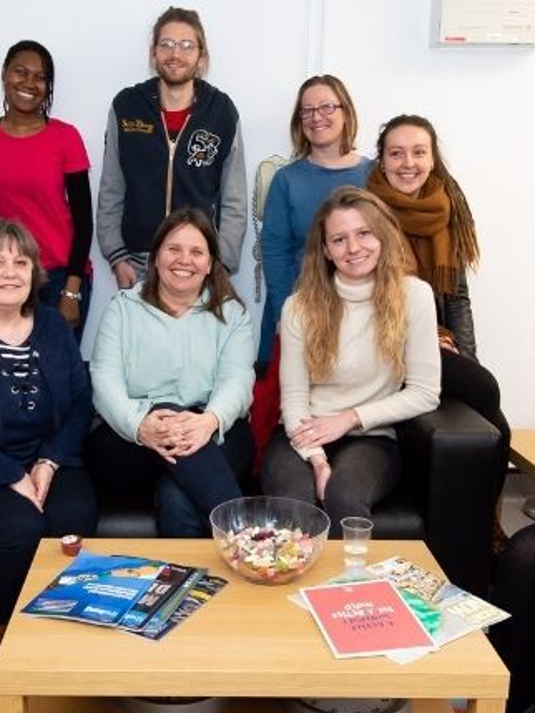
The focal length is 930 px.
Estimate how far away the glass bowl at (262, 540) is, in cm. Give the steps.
Endpoints: (211, 533), (328, 533)
Physical size ≈ 24.3 cm
Apparent size = 328 - 211 = 117 px
Distance = focal length · physical size / apparent size = 930 · 24.3 / 117 = 193.2 cm
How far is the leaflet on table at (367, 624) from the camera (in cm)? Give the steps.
Endpoints: (301, 590), (433, 648)
Physical size ≈ 26.3 cm
Apparent size = √((433 - 301)² + (648 - 590)²) = 144 px
Distance = focal length · physical size / apparent size = 930 · 26.3 / 144 = 169.9 cm
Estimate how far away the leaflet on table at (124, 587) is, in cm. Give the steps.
Endpoints: (21, 611), (205, 571)
Physical size ≈ 36.5 cm
Apparent size = √((205 - 21)² + (611 - 571)²) = 188 px
Distance = focal length · physical size / apparent size = 930 · 36.5 / 188 = 180.6 cm
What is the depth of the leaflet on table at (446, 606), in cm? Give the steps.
Endpoints: (367, 566), (484, 629)
Physical size ≈ 25.7 cm
Apparent size = √((484 - 367)² + (629 - 566)²) = 133 px
Distance = focal length · physical size / apparent size = 930 · 25.7 / 133 = 179.7 cm
